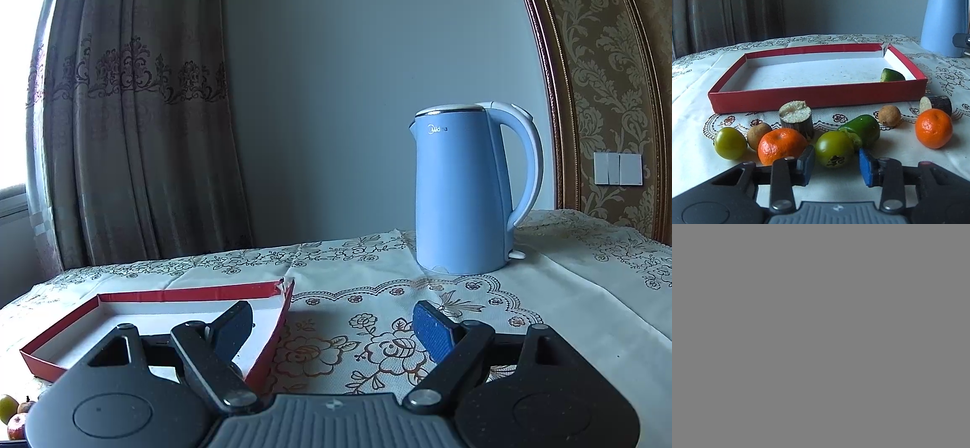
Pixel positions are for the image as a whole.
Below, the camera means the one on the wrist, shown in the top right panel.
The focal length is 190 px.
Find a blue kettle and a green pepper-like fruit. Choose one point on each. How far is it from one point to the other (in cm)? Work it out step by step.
Blue kettle: at (948, 20), depth: about 44.2 cm
Green pepper-like fruit: at (863, 129), depth: about 17.4 cm
Offset across the image: about 40.1 cm
Depth offset = 44.2 - 17.4 = 26.8 cm
Total distance = sqrt(offset across the image^2 + depth offset^2) = sqrt(40.1^2 + 26.8^2) = 48.2 cm
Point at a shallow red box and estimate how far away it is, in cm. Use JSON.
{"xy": [818, 97], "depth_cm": 23.7}
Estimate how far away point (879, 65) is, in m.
0.375
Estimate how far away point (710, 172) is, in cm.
15.0
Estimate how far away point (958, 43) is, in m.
0.188
